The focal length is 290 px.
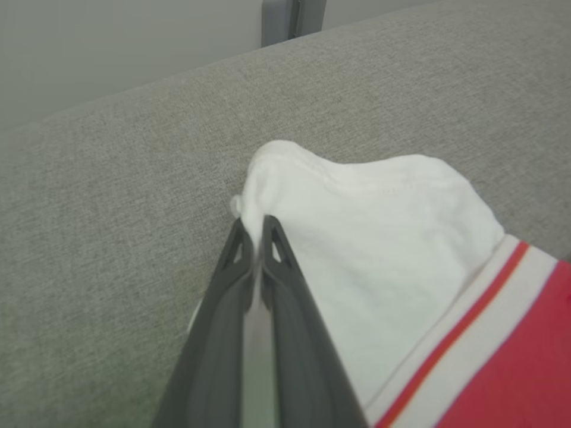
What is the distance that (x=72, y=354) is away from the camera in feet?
0.341

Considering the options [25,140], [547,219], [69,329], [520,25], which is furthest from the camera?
[520,25]

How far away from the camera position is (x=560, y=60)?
0.615 ft

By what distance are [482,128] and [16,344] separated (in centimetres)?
23.5

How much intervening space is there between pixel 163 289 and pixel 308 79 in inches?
5.60

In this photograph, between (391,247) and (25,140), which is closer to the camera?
(391,247)

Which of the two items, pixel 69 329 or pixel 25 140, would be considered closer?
pixel 69 329

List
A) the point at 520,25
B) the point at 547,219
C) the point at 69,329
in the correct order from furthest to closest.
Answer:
the point at 520,25 > the point at 547,219 > the point at 69,329

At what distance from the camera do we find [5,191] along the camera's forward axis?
0.138 metres

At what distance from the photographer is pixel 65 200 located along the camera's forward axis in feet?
0.442

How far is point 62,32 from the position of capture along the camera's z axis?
1.086ft

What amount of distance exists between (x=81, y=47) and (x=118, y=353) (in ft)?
1.401

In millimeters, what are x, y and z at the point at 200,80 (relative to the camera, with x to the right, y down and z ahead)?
(-54, -85, 179)

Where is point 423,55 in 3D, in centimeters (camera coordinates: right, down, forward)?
(8.8, -10.1, 18.7)

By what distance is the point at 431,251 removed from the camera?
0.418 ft

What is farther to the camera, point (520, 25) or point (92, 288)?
point (520, 25)

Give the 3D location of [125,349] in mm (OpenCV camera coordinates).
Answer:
(-60, 51, 106)

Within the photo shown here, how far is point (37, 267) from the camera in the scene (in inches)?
4.67

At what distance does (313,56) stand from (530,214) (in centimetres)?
14.8

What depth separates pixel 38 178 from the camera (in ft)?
0.465

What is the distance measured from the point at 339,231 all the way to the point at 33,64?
46.7 cm

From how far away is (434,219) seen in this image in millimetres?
133

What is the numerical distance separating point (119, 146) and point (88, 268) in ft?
0.226
